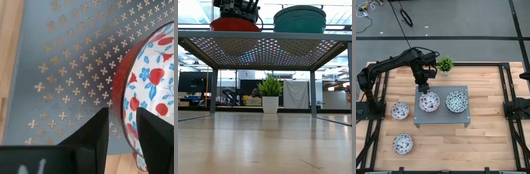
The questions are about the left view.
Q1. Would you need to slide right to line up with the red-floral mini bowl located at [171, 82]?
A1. yes

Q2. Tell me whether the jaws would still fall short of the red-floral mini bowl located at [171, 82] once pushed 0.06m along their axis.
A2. yes

